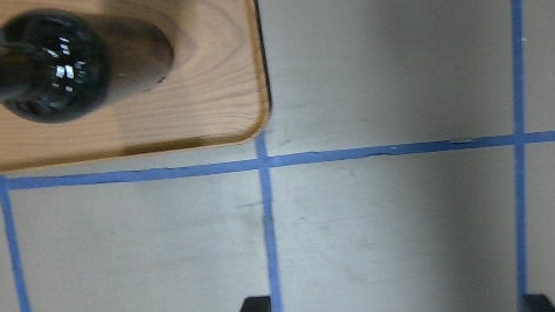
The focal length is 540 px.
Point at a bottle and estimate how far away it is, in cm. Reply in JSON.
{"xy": [53, 64], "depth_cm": 31.0}
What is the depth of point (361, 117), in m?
0.50
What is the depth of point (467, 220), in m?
0.52
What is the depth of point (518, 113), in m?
0.51
